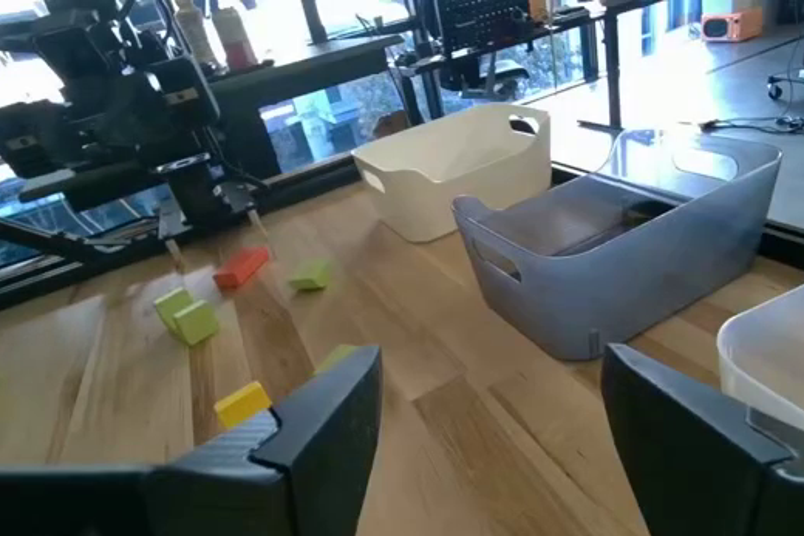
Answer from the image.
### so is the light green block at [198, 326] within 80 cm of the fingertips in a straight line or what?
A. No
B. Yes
B

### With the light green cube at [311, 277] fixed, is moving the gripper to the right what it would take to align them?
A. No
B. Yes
A

